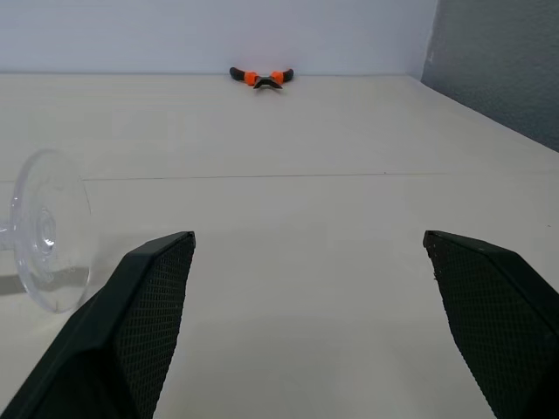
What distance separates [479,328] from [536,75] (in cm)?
51.9

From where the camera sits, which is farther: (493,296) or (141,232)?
(141,232)

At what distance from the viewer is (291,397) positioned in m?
0.133

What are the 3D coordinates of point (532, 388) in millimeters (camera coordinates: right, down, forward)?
(46, 32, 60)

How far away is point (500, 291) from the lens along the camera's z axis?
69 mm

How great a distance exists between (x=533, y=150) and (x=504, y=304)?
0.422m

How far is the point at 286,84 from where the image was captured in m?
0.579

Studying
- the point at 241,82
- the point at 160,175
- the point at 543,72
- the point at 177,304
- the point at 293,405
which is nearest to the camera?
the point at 177,304

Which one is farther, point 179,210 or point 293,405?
point 179,210

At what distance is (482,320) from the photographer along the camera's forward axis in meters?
0.074

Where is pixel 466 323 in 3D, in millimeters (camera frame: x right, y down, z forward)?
(45, 27, 80)

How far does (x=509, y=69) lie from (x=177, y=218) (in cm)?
51.3

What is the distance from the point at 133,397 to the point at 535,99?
0.568 m

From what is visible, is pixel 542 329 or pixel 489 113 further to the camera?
pixel 489 113

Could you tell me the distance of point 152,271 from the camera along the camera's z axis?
2.80 inches

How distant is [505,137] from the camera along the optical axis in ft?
1.400

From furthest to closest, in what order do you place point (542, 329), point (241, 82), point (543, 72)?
point (241, 82) → point (543, 72) → point (542, 329)

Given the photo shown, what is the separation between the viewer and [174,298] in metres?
0.083

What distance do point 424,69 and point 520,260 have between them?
683 millimetres

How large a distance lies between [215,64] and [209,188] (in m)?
0.387

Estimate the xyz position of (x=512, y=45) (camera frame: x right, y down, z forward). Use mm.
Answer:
(333, -232, 472)

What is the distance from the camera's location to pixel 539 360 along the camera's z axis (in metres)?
0.059

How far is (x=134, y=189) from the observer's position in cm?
26.5
